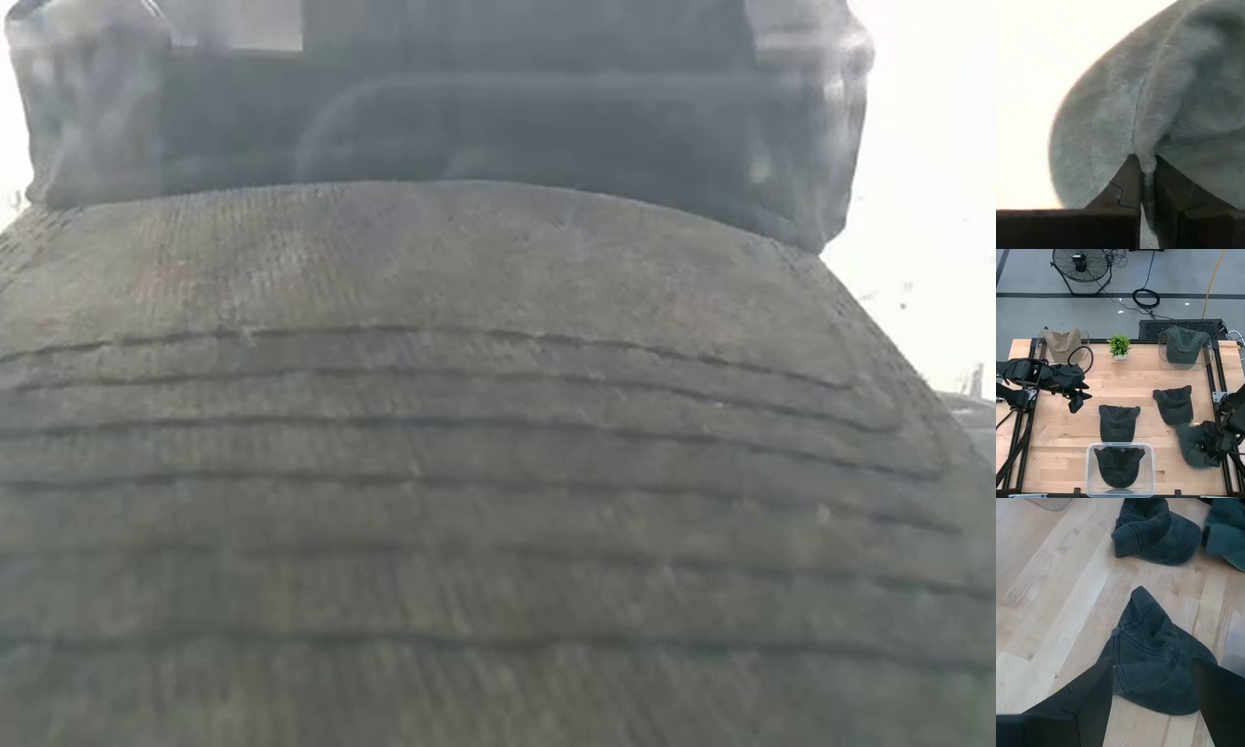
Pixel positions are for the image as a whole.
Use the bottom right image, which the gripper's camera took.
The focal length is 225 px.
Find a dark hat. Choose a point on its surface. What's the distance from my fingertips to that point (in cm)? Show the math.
Where the fingertips would meet: at (1149, 663), depth ≈ 11.0 cm
Dark hat: at (1158, 661), depth ≈ 32.5 cm
Ahead = object depth - fingertip depth = 32.5 - 11.0 = 21.5 cm
Right of the fingertips ≈ 3.3 cm
Down from the fingertips ≈ 3.3 cm
Distance = √(ahead² + right² + down²) = √(21.5² + 3.3² + 3.3²) = 22.0 cm
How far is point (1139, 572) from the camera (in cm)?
44.3
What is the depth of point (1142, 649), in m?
0.35
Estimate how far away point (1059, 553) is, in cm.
41.9
